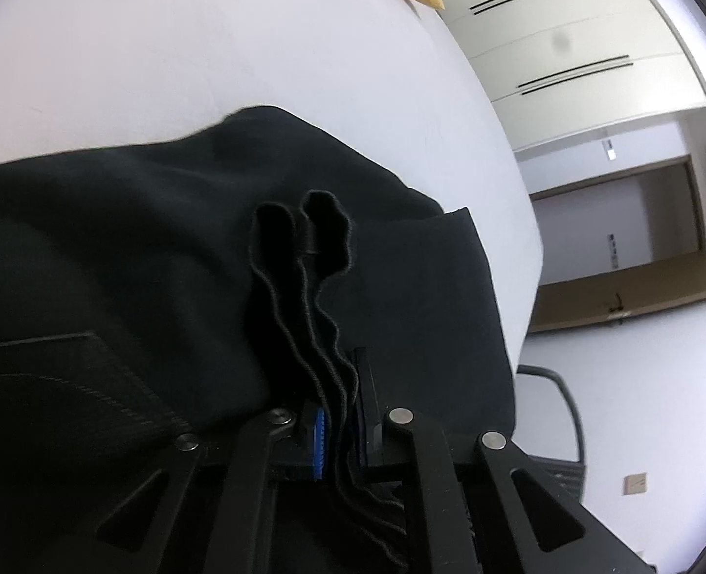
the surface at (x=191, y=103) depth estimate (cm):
10.0
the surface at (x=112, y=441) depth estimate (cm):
6.0
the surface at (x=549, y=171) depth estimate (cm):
216.6
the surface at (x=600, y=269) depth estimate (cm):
208.7
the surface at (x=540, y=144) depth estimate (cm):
187.1
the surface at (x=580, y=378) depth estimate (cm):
130.3
